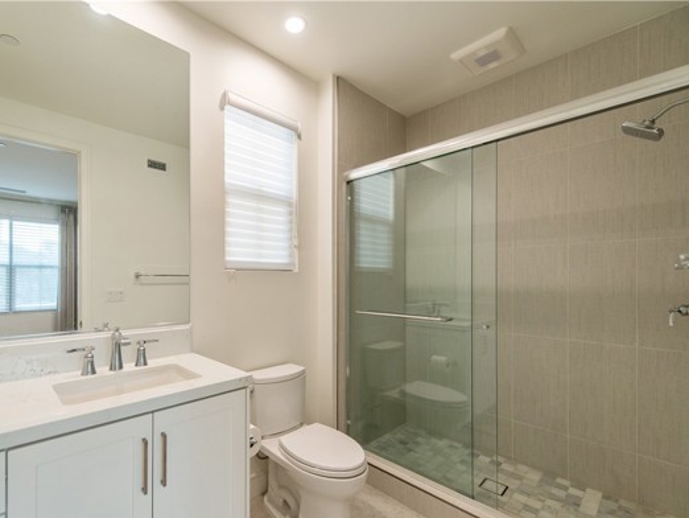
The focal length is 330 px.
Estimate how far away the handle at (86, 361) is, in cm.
130.9
